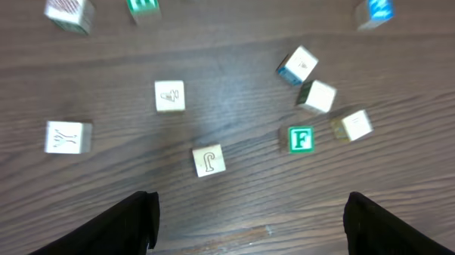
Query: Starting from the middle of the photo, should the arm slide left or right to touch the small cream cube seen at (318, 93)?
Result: Right
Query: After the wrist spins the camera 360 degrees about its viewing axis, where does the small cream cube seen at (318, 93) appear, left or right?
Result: Right
